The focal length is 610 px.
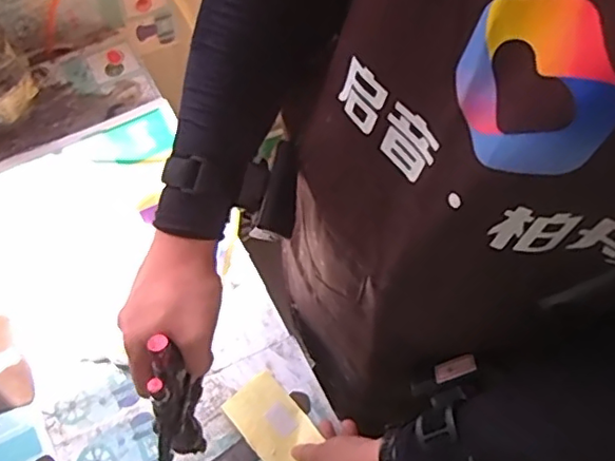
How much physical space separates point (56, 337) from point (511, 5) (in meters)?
0.586

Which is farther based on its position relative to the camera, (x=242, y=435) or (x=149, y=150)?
(x=149, y=150)

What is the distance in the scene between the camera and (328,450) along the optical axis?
1.782 ft

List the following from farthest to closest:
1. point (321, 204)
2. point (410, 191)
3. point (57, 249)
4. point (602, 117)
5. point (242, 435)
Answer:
point (57, 249) → point (242, 435) → point (321, 204) → point (410, 191) → point (602, 117)

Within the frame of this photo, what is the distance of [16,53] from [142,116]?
6.93 inches

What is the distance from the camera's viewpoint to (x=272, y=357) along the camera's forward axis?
660mm

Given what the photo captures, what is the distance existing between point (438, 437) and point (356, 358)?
0.109m

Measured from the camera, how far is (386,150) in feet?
1.125

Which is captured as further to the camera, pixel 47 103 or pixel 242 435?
pixel 47 103

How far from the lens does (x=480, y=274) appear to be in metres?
0.351

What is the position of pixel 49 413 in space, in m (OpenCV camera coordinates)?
(-0.277, 0.195, 0.622)

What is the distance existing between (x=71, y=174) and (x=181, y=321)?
42.5cm

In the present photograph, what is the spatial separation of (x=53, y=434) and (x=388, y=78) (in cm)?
51.5

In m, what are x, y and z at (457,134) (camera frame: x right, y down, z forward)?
(0.068, -0.044, 0.294)

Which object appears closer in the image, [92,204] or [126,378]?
[126,378]

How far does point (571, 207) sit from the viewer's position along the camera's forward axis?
0.949 ft

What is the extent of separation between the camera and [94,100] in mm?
824

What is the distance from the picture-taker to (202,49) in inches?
17.18

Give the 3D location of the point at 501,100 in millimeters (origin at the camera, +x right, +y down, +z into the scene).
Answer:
(79, -54, 268)

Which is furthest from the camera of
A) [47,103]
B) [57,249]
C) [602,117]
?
[47,103]

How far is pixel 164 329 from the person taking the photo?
0.426 m

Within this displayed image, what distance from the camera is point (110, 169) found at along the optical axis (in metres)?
0.766

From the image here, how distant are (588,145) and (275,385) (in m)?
0.461
